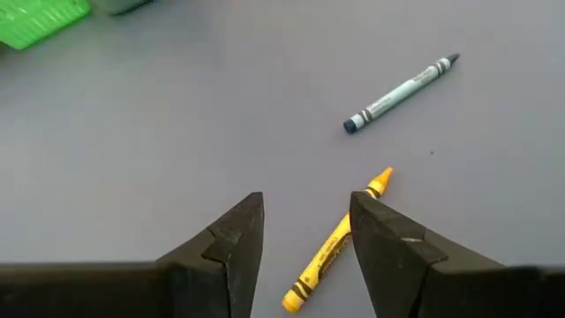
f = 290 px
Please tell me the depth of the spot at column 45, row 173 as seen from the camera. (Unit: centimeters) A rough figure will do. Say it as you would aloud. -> Twenty-two centimetres.
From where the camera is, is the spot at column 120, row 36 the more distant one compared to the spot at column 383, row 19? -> Yes.
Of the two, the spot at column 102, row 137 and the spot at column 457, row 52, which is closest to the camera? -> The spot at column 457, row 52.
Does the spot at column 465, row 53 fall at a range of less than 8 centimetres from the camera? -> No.
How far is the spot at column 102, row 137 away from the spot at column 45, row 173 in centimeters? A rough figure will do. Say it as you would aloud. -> Five centimetres.
